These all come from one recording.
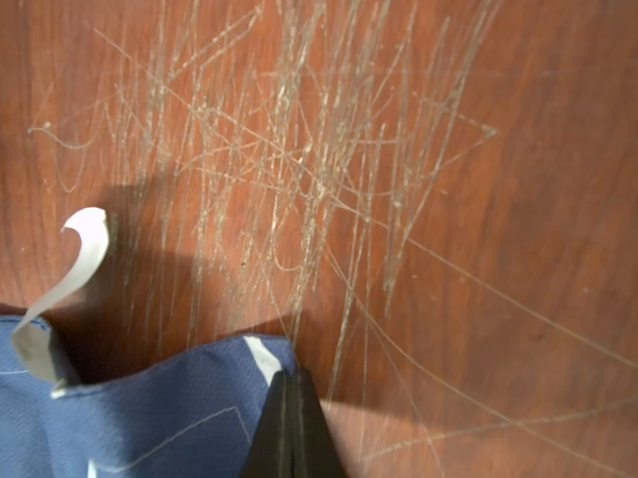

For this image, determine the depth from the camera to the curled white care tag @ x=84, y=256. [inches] 4.0 inches
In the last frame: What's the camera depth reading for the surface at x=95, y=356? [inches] 4.2 inches
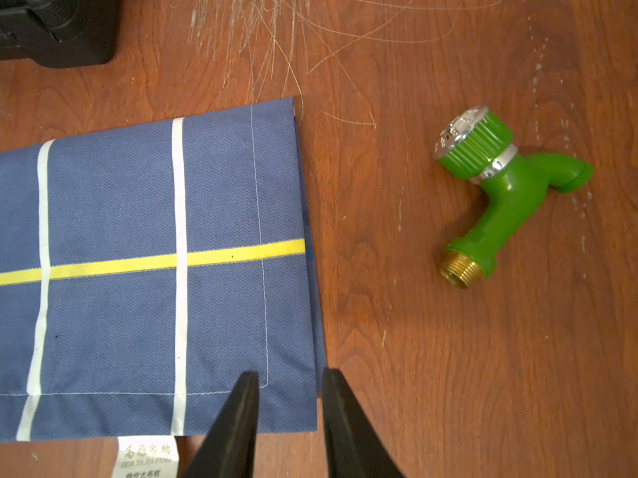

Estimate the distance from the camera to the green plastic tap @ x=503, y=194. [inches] 6.8 inches
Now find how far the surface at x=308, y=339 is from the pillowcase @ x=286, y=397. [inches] 1.4 inches
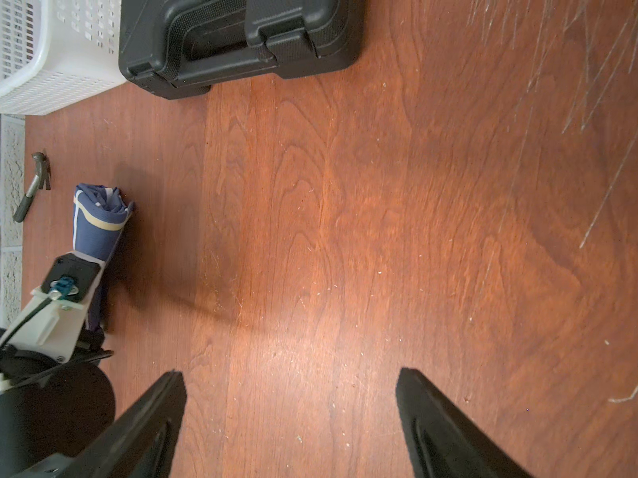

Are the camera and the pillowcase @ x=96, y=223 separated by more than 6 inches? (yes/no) yes
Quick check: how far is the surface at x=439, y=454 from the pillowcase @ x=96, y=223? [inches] 14.5 inches
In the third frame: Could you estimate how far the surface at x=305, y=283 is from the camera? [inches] 9.4 inches
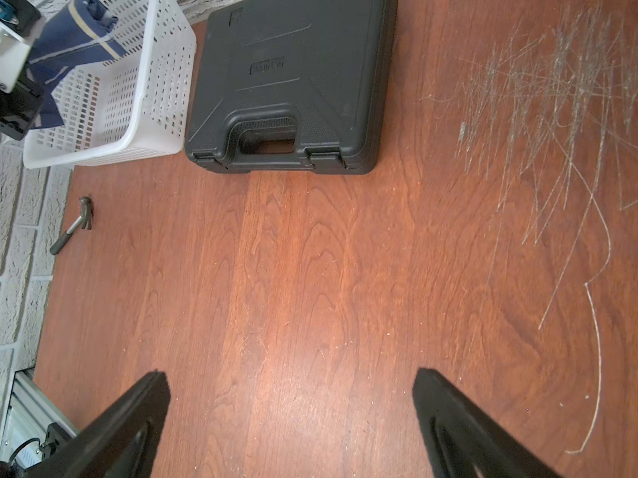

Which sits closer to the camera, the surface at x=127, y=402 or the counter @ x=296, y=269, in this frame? the surface at x=127, y=402
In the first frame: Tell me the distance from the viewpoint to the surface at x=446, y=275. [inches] 3.5 inches
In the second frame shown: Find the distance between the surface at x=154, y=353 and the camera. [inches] 7.1 inches
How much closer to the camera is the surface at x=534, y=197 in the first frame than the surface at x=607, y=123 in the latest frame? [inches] 5.6 inches
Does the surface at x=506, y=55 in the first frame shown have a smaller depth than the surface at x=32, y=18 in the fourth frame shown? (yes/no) yes
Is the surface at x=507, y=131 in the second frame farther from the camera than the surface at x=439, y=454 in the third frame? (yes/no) yes
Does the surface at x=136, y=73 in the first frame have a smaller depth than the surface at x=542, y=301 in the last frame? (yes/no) yes
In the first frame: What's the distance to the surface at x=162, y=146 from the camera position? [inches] 3.6 inches
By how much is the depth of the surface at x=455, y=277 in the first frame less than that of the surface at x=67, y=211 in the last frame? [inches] 18.6 inches
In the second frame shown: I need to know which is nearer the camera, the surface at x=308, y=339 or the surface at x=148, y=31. the surface at x=308, y=339
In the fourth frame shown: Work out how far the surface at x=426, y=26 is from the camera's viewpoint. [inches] 11.3 inches
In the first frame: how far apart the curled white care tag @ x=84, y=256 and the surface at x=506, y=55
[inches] 6.2 inches
